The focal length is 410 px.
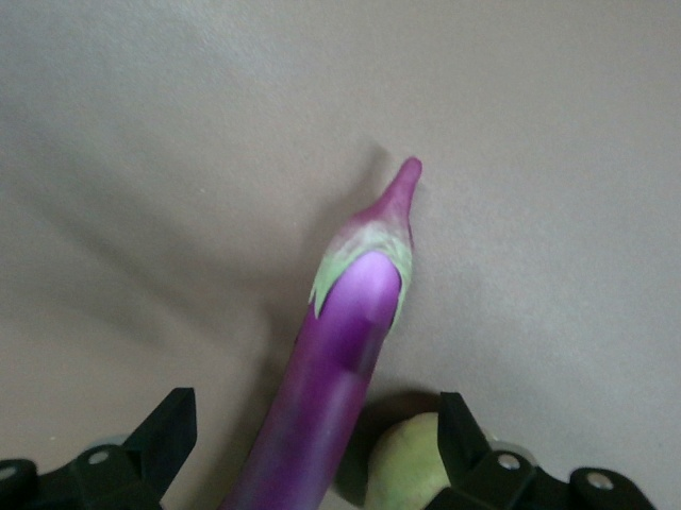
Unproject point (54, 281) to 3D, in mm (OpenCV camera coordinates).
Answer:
(-129, 10, 182)

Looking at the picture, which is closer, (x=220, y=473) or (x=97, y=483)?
(x=97, y=483)

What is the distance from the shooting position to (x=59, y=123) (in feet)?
0.55

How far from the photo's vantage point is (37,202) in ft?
0.57

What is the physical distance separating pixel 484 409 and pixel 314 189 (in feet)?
0.48

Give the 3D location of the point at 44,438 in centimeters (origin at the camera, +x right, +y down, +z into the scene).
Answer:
(-14.4, 8.6, 19.7)

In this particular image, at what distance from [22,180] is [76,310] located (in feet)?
0.20

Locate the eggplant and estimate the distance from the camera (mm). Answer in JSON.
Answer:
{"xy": [331, 367], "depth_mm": 164}

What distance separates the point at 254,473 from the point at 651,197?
8.97 inches

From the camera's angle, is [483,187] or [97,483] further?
[483,187]

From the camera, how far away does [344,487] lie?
22.0 centimetres

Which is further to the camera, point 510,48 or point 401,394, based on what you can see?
point 401,394

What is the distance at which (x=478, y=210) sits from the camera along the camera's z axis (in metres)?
0.19

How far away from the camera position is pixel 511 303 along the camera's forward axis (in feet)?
0.68

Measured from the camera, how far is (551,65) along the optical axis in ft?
0.60

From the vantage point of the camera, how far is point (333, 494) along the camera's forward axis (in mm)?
220

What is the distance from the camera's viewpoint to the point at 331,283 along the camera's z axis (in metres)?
0.16

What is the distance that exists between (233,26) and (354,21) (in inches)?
1.97
